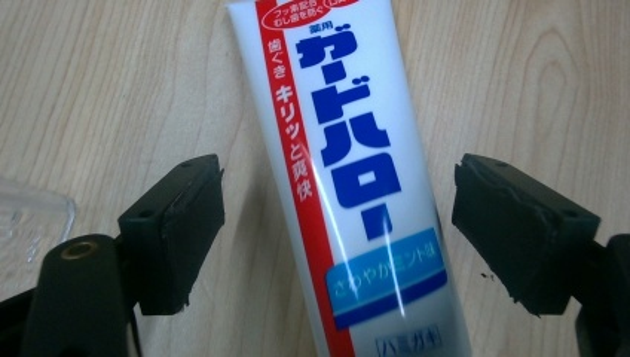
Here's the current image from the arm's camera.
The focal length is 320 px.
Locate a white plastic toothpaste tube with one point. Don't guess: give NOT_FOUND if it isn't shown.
<349, 179>
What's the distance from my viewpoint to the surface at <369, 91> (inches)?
Somewhere near 3.9 inches.
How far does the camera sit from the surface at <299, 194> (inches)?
I'd estimate 3.5 inches.
